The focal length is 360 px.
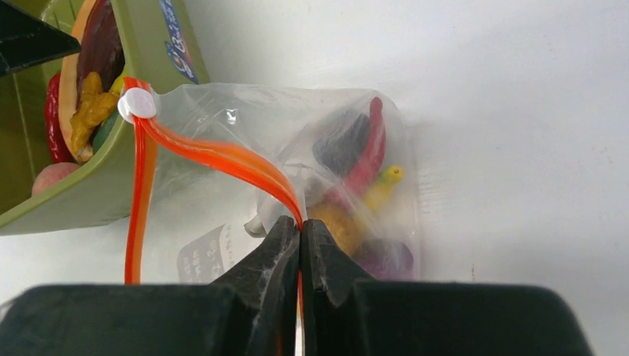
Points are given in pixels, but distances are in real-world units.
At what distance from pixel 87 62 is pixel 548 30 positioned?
1.623ft

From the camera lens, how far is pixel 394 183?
13.09 inches

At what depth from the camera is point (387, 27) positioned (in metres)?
0.371

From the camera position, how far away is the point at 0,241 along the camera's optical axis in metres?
0.515

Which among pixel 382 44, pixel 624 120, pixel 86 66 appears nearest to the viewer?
pixel 624 120

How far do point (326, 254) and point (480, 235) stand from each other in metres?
0.265

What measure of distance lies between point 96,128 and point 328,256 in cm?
41.1

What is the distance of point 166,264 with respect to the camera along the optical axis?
40.5cm

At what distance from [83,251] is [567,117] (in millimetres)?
570

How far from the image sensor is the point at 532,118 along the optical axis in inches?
12.57

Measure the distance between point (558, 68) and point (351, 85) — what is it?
187 millimetres

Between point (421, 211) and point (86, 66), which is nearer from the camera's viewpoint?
point (421, 211)

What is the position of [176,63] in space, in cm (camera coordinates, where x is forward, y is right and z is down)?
(32.6, -12.8, -10.6)

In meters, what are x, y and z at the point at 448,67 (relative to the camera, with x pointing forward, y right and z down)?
(0.347, 0.130, -0.107)

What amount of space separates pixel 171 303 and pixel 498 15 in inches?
15.58

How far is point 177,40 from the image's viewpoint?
0.352m

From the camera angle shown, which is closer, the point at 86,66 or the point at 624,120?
the point at 624,120

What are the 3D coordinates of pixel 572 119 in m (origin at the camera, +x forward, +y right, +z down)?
(0.310, 0.223, -0.050)

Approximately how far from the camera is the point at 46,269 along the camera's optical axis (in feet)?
1.575

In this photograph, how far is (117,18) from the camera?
0.846ft

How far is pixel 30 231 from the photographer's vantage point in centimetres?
33.1

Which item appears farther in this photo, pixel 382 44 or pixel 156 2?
pixel 382 44

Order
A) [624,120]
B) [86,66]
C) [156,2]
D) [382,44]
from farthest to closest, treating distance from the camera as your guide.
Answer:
[86,66]
[382,44]
[156,2]
[624,120]
